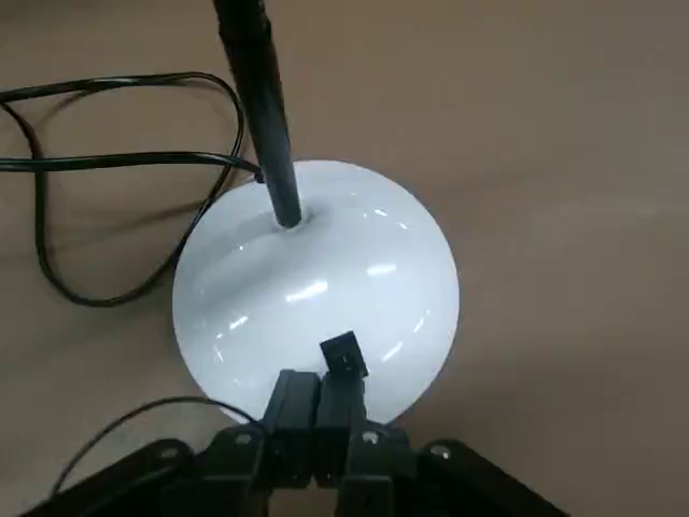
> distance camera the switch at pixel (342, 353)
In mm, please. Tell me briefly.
Estimated at 171 mm.
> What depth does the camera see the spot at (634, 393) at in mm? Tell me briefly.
Roughly 200 mm.
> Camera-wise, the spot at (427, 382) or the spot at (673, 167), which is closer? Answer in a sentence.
The closer one is the spot at (427, 382).
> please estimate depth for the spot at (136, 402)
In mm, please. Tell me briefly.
Depth: 194 mm.
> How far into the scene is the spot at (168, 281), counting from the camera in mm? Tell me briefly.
Roughly 211 mm from the viewpoint.
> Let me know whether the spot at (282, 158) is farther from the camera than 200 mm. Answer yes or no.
No.
